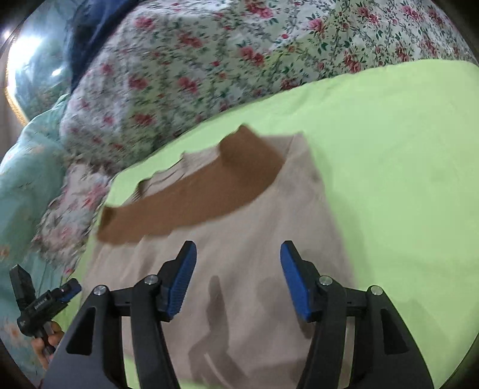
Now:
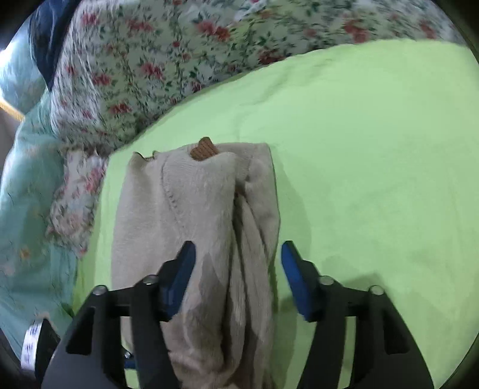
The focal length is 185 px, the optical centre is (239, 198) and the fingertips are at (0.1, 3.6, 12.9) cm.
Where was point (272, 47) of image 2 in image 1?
[292, 76]
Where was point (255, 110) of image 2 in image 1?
[285, 118]
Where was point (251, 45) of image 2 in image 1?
[277, 72]
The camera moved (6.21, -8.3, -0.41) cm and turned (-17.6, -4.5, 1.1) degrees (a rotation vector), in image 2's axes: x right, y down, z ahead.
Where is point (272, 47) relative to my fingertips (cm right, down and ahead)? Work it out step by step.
In image 1: (292, 76)
Lens distortion: noticeable, but triangulation still works here
With the camera's turn undone = (292, 76) rotated by (17.6, 4.5, -1.1) degrees = (325, -39)
Parallax in y = -39 - 47 = -86 px
Pixels from centre = -39 - 198 = -237 px
Depth = (focal length * move down - pixels from centre * move ahead) / parallax = (185 * (-8.3) - (-237) * (-0.41)) / (-86) = (-1535.5 - 97.17) / (-86) = -1632.67 / (-86) = 19.0 cm
Right of the camera ~ 4.6 cm
Down from the camera ~ -21.0 cm
Offset = (right, down, depth) - fingertips = (4.6, -21.0, 19.0) - (0.1, 3.6, 12.9) = (4.5, -24.6, 6.1) cm
Between the fingers? no
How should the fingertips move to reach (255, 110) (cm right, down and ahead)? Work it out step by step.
In image 1: (285, 118)
Lens distortion: small
With the camera's turn undone = (285, 118) rotated by (17.6, 4.5, -1.1) degrees = (310, 32)
Parallax in y = 32 - 110 = -78 px
Pixels from centre = 32 - 198 = -166 px
Depth = (focal length * move down - pixels from centre * move ahead) / parallax = (185 * (-8.3) - (-166) * (-0.41)) / (-78) = (-1535.5 - 68.06) / (-78) = -1603.56 / (-78) = 20.6 cm
Right of the camera ~ 1.9 cm
Down from the camera ~ -10.7 cm
Offset = (right, down, depth) - fingertips = (1.9, -10.7, 20.6) - (0.1, 3.6, 12.9) = (1.8, -14.3, 7.7) cm
Between the fingers? no
